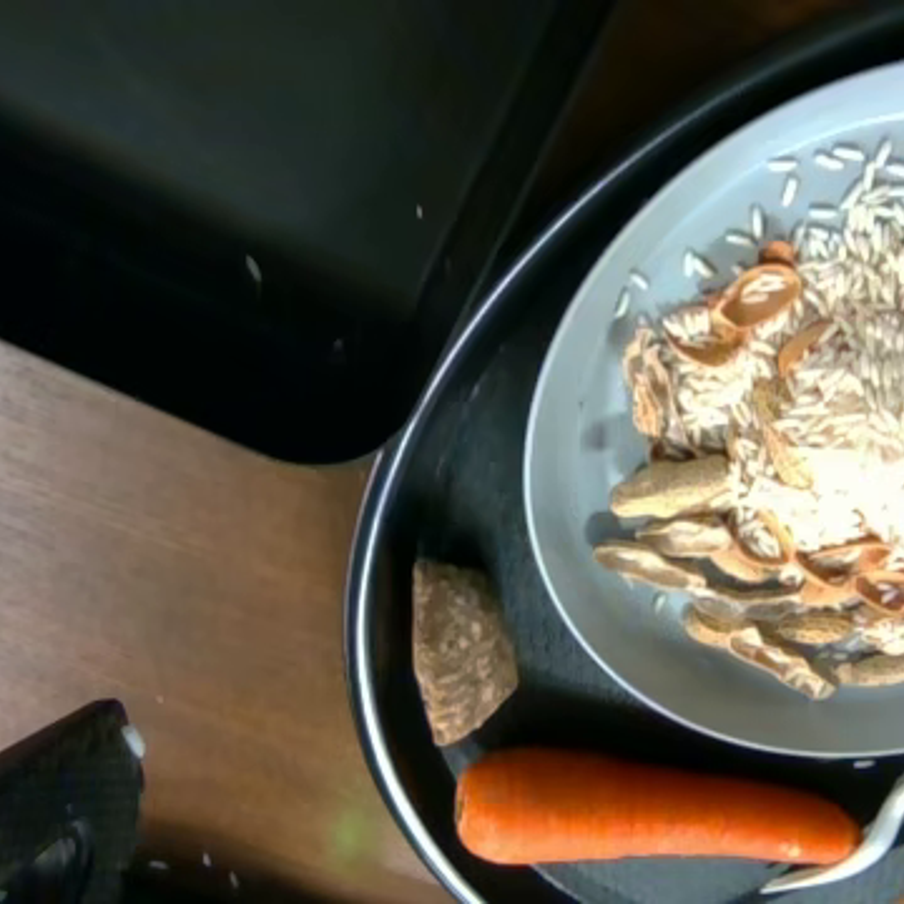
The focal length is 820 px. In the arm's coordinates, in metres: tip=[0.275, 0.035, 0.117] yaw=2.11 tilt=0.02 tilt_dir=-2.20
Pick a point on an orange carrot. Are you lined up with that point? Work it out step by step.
Orange carrot: at (654, 809)
Going straight down, the gripper lands at: (543, 406)
Error right in the image ≈ 0.035 m
Error up in the image ≈ -0.132 m
Image right, in the arm's axes = (cos(yaw), sin(yaw)) = (cos(2.11), sin(2.11)) = (-0.513, 0.858)
Image up, in the arm's axes = (-sin(yaw), cos(yaw)) = (-0.858, -0.513)
Move = error right · image right + error up · image up = 0.035 · (-0.513, 0.858) + (-0.132) · (-0.858, -0.513) = (0.095, 0.098) m
Target = tip + move = (0.275, 0.035) + (0.095, 0.098) = (0.370, 0.133) m
Length of the move = √(0.095² + 0.098²) = 0.136 m
Lined up (within 0.02 m)? 0.136 ≥ 0.02, so no
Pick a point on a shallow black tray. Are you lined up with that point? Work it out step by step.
Shallow black tray: at (114, 204)
Going straight down, the gripper lands at: (543, 406)
Error right in the image ≈ -0.101 m
Error up in the image ≈ 0.043 m
Image right, in the arm's axes = (cos(yaw), sin(yaw)) = (cos(2.11), sin(2.11)) = (-0.513, 0.858)
Image up, in the arm's axes = (-sin(yaw), cos(yaw)) = (-0.858, -0.513)
Move = error right · image right + error up · image up = -0.101 · (-0.513, 0.858) + 0.043 · (-0.858, -0.513) = (0.015, -0.109) m
Target = tip + move = (0.275, 0.035) + (0.015, -0.109) = (0.290, -0.074) m
Length of the move = √(0.015² + (-0.109)²) = 0.110 m
Lined up (within 0.02 m)? 0.110 ≥ 0.02, so no
